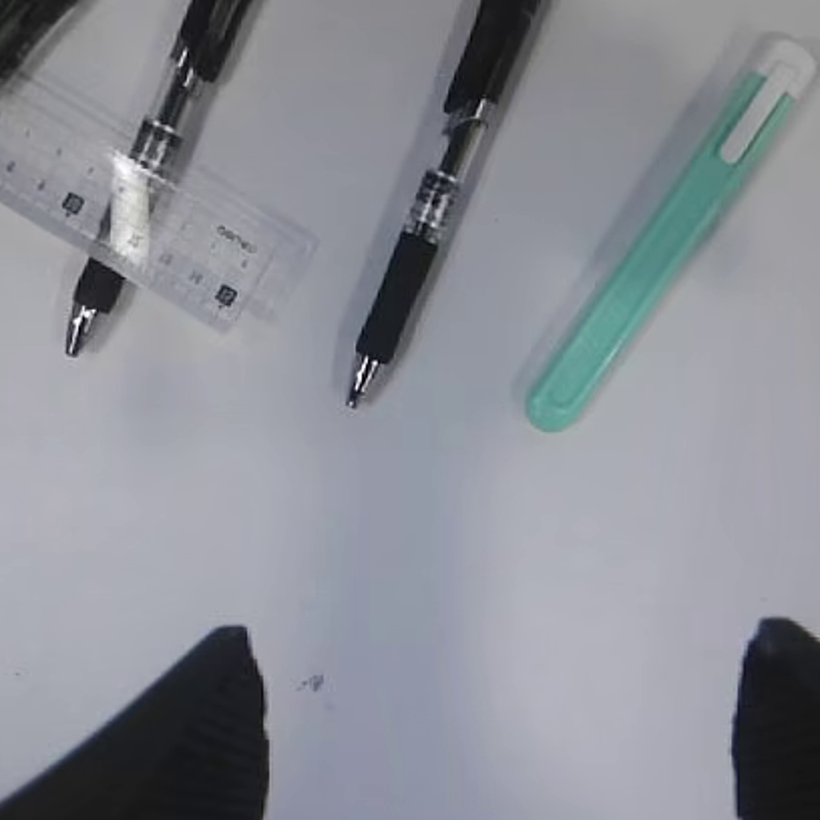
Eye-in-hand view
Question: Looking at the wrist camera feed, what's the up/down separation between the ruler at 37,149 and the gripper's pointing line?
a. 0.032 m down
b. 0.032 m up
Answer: b. 0.032 m up

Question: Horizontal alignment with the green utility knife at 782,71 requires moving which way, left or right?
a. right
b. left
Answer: a. right

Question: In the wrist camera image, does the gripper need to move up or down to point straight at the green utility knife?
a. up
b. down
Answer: a. up

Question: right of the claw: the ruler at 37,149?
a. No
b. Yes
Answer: a. No

